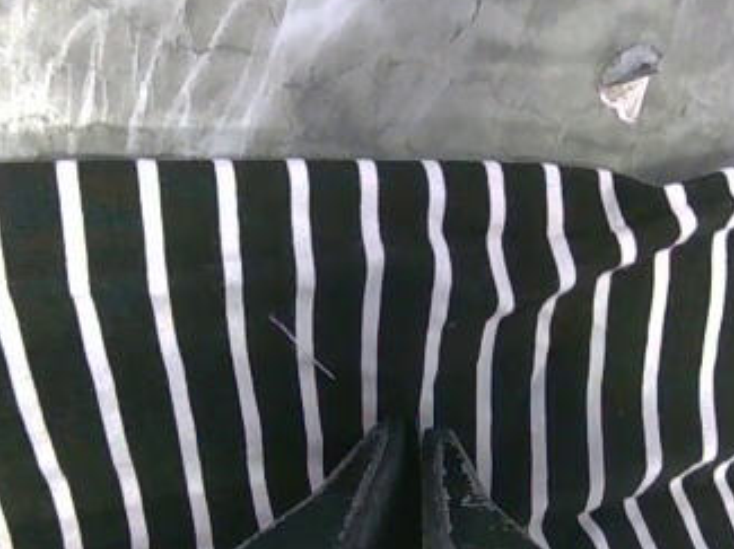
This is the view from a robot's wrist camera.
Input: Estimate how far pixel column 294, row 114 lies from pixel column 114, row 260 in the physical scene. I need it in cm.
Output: Estimated: 3 cm.
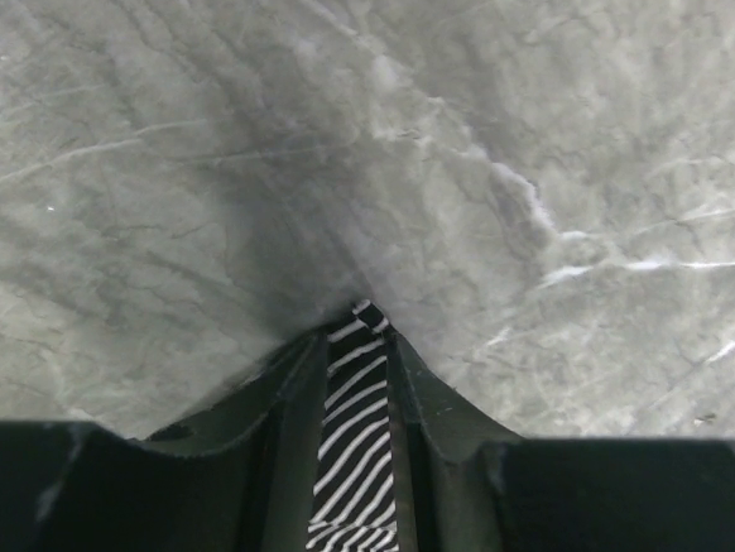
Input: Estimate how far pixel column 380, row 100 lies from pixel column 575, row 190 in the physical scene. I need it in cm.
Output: Estimated: 7 cm.
